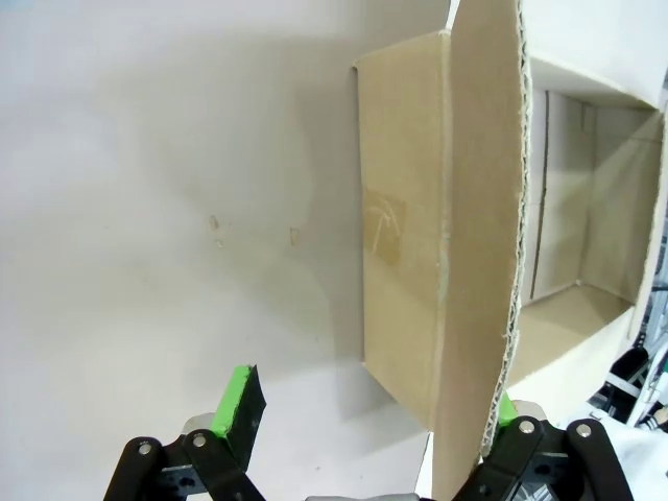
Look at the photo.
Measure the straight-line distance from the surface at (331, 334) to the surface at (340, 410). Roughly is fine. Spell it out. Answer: Nine centimetres.
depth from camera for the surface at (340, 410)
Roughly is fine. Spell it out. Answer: Thirty-four centimetres.
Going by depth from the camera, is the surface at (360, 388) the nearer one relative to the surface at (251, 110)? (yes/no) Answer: No.
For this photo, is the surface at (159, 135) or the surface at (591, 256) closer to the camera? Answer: The surface at (159, 135).
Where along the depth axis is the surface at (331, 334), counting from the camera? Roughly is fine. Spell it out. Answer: Thirty-one centimetres.
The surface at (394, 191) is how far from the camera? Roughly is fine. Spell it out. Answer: Twenty-three centimetres.
